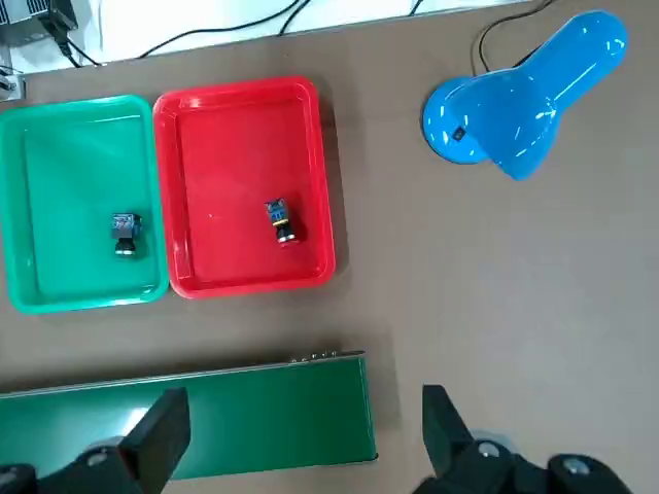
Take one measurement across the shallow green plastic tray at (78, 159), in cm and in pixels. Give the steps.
Real span ≈ 32.8 cm
Edges: (69, 103), (90, 307)
Apparent span = √((90 - 69)² + (307 - 103)²) = 205 px
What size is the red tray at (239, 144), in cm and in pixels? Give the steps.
Real span ≈ 32.6 cm
Edges: (233, 85), (254, 291)
Apparent span = √((254 - 233)² + (291 - 85)²) = 207 px
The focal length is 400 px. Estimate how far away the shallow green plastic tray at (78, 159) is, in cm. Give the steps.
Distance from the camera = focal length × real span / apparent span = 400 × 32.8 / 205 = 64.0 cm
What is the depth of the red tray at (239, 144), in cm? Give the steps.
Distance from the camera = focal length × real span / apparent span = 400 × 32.6 / 207 = 63.0 cm
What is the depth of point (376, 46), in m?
0.65
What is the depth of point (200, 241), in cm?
65.3
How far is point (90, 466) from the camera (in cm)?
9.3
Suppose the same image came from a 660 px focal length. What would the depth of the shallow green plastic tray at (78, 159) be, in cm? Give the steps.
Distance from the camera = focal length × real span / apparent span = 660 × 32.8 / 205 = 105.6 cm
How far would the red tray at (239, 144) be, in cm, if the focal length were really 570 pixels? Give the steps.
Distance from the camera = focal length × real span / apparent span = 570 × 32.6 / 207 = 89.8 cm
